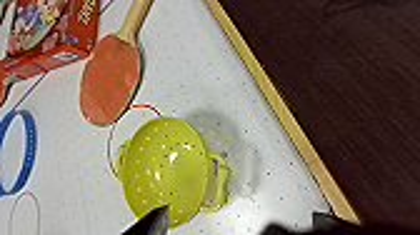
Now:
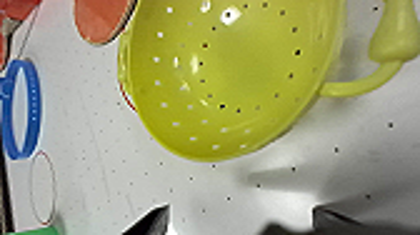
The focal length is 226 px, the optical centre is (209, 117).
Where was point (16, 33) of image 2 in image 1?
[16, 84]
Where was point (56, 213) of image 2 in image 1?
out of view
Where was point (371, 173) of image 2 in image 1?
out of view
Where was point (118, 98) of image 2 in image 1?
[106, 167]
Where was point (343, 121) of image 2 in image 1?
[222, 210]
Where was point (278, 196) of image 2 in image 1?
out of view
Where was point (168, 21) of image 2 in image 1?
[146, 142]
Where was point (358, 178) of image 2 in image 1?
out of view
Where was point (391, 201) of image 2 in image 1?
out of view
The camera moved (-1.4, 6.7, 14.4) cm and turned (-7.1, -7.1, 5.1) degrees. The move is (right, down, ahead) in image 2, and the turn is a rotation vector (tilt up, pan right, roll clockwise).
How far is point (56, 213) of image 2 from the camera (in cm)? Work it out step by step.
Match in image 1: out of view, so can't triangulate
Depth ≈ 33.7 cm
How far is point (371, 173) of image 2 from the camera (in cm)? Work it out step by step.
Match in image 1: out of view, so can't triangulate
Depth ≈ 10.6 cm
